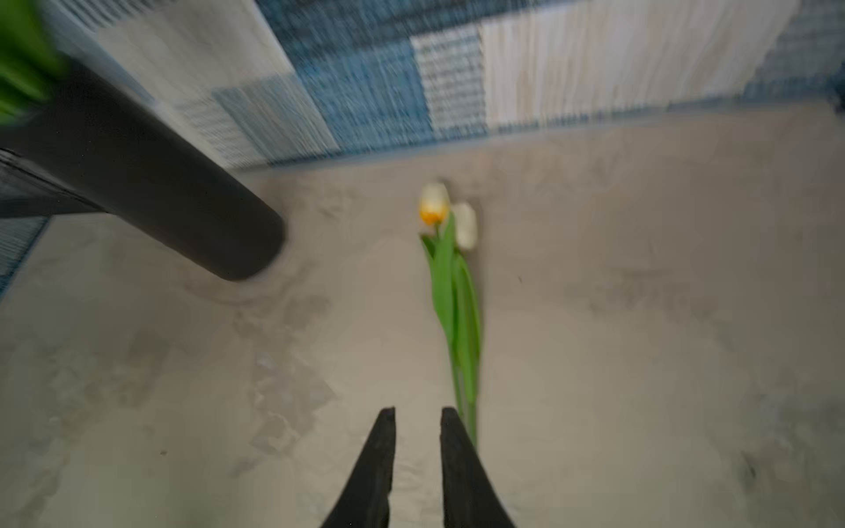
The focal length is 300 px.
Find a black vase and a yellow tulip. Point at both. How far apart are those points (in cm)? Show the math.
Black vase: pixel (89, 134), depth ~ 20.9 cm
Yellow tulip: pixel (435, 195), depth ~ 30.3 cm
Difference in the image plane ~ 25.0 cm
Depth difference = 30.3 - 20.9 = 9.4 cm
Total distance = sqrt(difference in the image plane**2 + depth difference**2) = sqrt(25.0**2 + 9.4**2) = 26.7 cm
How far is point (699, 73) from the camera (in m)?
0.294
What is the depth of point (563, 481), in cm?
21.4
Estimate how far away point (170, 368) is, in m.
0.345
